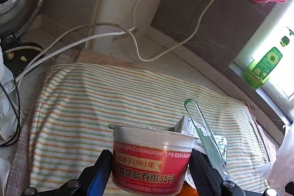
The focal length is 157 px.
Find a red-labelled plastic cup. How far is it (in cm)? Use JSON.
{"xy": [151, 159], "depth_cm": 8.7}
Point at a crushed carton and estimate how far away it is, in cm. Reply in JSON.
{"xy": [190, 124], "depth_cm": 27.5}
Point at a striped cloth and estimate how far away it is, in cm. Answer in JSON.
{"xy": [124, 95], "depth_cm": 30.0}
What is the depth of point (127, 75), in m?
0.346
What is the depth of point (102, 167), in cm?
8.7
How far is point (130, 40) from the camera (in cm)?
47.1
